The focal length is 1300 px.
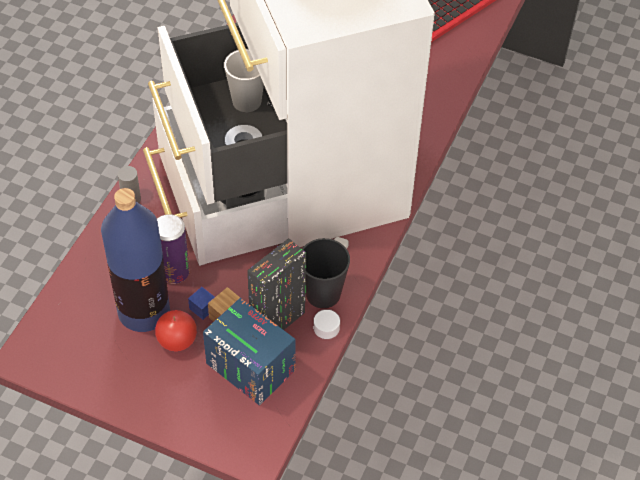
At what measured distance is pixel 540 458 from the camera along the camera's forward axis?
299.9 centimetres

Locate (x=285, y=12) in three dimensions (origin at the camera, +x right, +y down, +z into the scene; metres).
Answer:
(-0.051, -0.334, 1.912)

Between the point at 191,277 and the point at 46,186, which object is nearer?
the point at 191,277

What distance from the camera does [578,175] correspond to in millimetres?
3493

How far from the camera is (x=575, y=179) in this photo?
3485 mm

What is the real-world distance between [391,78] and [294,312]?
16.91 inches

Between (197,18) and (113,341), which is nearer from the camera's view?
(113,341)

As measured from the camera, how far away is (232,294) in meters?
2.157

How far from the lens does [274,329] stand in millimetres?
2054

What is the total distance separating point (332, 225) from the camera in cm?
225.3

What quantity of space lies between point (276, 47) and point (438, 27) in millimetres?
758

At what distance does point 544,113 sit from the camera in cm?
362.2

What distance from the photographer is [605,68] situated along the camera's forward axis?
3727mm

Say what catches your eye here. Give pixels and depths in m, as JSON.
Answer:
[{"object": "box", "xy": [249, 351], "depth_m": 2.030}, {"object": "can", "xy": [174, 248], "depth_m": 2.136}]

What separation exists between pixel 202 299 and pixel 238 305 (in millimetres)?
108

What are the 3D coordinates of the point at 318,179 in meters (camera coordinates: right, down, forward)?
(-0.002, -0.099, 2.136)

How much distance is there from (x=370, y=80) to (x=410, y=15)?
125 mm

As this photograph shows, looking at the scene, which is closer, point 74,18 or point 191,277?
point 191,277
